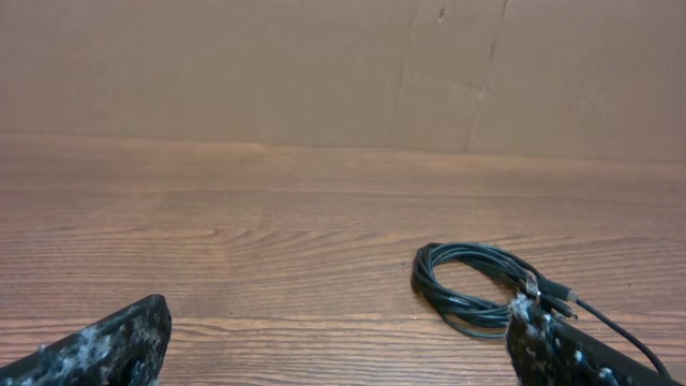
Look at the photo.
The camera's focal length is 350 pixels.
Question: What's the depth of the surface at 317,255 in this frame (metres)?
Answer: Its depth is about 0.368 m.

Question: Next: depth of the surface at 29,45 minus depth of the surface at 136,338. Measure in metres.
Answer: My estimate is 0.415 m.

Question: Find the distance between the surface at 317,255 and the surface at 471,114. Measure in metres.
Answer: About 0.412 m, straight-line.

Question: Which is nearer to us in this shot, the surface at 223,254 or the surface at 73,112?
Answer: The nearer one is the surface at 223,254.

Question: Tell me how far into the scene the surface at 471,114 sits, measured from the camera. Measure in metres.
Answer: It's 0.618 m away.

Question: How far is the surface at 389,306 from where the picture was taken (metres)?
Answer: The camera is 0.317 m from the surface at 389,306.

